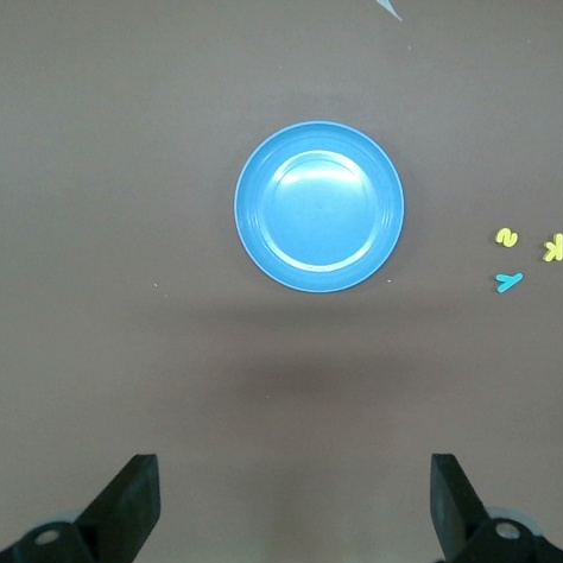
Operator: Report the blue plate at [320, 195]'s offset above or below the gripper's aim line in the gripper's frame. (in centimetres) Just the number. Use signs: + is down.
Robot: -14.1
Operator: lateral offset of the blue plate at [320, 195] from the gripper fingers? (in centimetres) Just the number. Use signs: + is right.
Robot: +0.3
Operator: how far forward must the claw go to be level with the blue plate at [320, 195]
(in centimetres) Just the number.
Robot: 39.6
